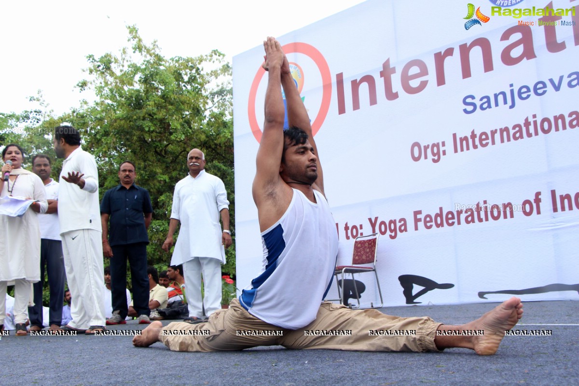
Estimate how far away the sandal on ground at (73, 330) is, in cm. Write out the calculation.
Endpoints: (60, 327), (85, 333)
Physical span: about 20.1 cm
Apparent span = sqrt((85 - 60)^2 + (333 - 327)^2) = 26 px
Focal length: about 520 px
Depth = focal length * physical span / apparent span = 520 * 20.1 / 26 = 402.0 cm
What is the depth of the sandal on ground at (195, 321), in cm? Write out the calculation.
Endpoints: (183, 319), (207, 321)
Physical span: about 22.5 cm
Apparent span = sqrt((207 - 183)^2 + (321 - 319)^2) = 24 px
Depth = focal length * physical span / apparent span = 520 * 22.5 / 24 = 487.5 cm
